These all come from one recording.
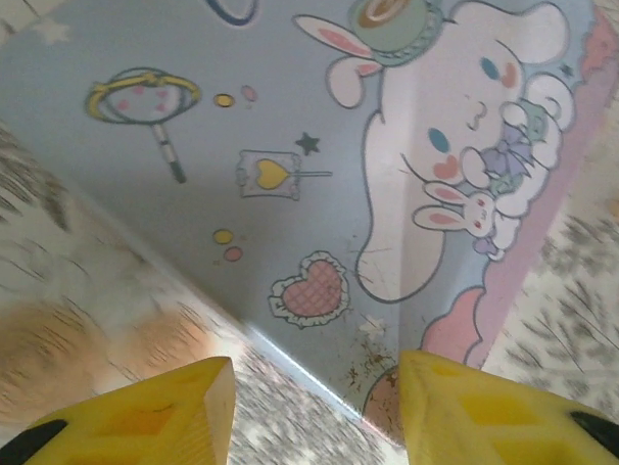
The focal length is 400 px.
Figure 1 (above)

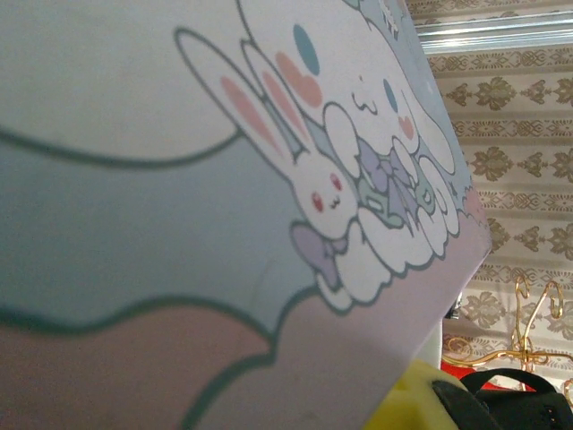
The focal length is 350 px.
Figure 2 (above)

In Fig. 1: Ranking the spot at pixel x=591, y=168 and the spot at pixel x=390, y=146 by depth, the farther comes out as the spot at pixel x=591, y=168.
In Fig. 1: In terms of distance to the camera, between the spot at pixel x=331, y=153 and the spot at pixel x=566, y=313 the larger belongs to the spot at pixel x=566, y=313.
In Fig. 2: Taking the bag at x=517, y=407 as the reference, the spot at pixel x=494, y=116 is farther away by 18.4 inches.
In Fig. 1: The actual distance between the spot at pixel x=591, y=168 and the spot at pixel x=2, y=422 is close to 12.7 inches.
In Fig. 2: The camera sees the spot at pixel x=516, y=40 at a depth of 26.6 inches.
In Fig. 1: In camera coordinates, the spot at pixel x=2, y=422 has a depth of 4.9 inches.
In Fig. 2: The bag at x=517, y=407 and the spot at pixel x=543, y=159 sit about 23.5 inches from each other.
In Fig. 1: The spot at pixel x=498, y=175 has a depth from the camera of 4.7 inches.
